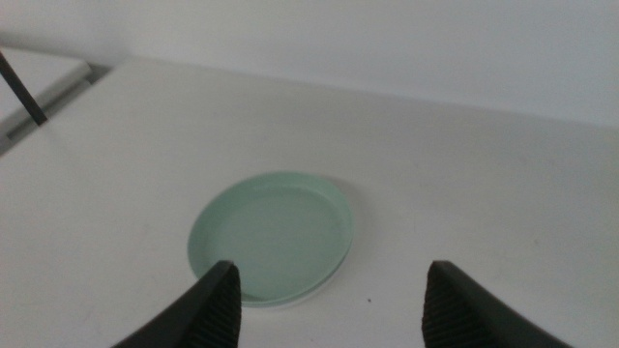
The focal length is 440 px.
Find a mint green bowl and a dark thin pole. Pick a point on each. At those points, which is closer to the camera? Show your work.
Mint green bowl: pixel (274, 225), depth ≈ 51.5 cm
Dark thin pole: pixel (10, 75), depth ≈ 68.5 cm
Depths: 51.5 < 68.5
Closer: mint green bowl
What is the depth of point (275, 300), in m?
0.44
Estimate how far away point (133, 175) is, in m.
0.61
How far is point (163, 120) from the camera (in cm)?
68.8
